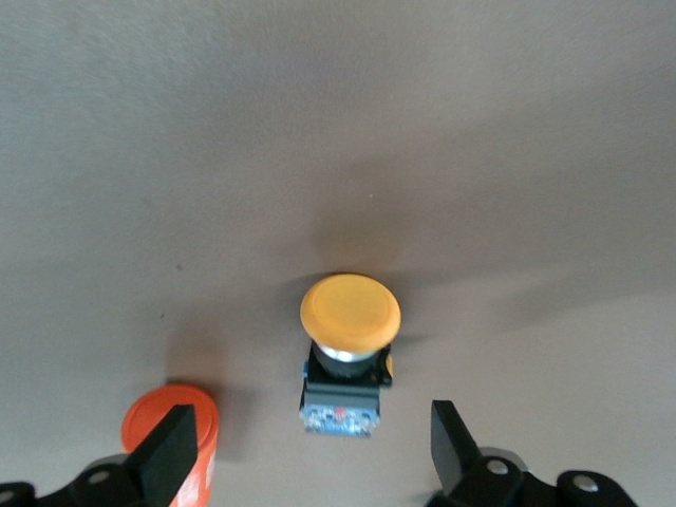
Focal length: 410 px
Looking through the camera, which side of the orange cylinder located at (151, 407) does the yellow button located at (351, 314) not sit on, right or left?
(a) left
(b) right
=> (a)
To set a block down between the yellow button located at (351, 314) and the orange cylinder located at (151, 407) in the image, which side of the orange cylinder located at (151, 407) should it go on, right or left?
(a) right
(b) left
=> (a)
